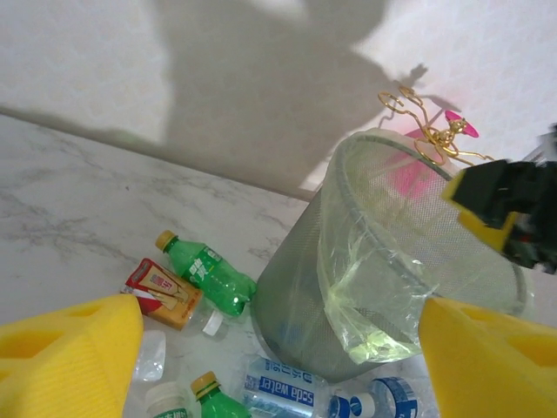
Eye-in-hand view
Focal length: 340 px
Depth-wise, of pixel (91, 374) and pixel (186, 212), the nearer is pixel (91, 374).
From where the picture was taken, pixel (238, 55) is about 0.535 m away.
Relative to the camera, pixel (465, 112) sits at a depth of 0.665 m.
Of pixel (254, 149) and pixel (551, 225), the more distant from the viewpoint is pixel (254, 149).
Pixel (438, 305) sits 0.085 m from the camera.
